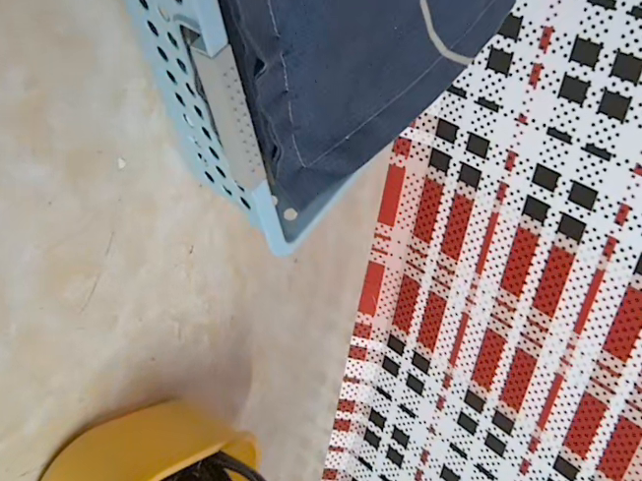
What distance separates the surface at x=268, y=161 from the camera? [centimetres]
36.2
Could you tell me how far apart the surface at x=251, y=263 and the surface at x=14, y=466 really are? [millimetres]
202
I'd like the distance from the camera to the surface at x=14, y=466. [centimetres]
39.6
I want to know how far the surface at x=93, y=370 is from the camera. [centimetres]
41.5
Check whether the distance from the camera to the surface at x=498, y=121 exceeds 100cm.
no
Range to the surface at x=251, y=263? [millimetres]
514
